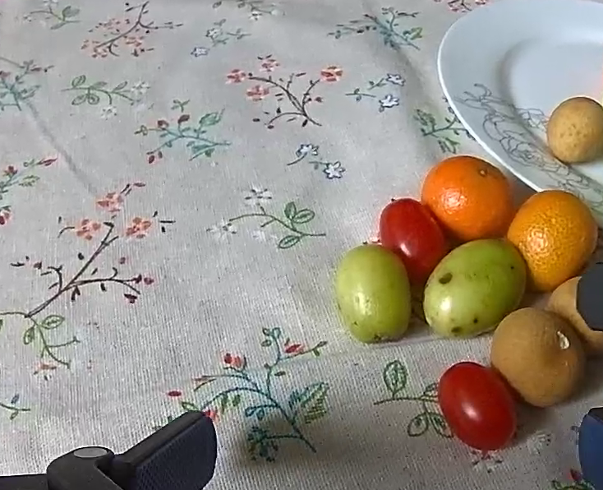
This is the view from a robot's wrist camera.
- Distance of the spot at pixel (443, 458) relative to the spot at pixel (406, 377) in centimeters? Answer in JSON.
- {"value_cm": 2.8}
- Are the camera and the spot at pixel (238, 132) separated by more than 20 centimeters? Answer in JSON.
- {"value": true}
- Compared with the spot at pixel (443, 458), is the spot at pixel (522, 112) farther from the camera? Answer in JSON.
- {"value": true}
- Which of these two is further from the camera: the spot at pixel (406, 377), the spot at pixel (19, 201)? Answer in JSON.
- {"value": "spot at pixel (19, 201)"}
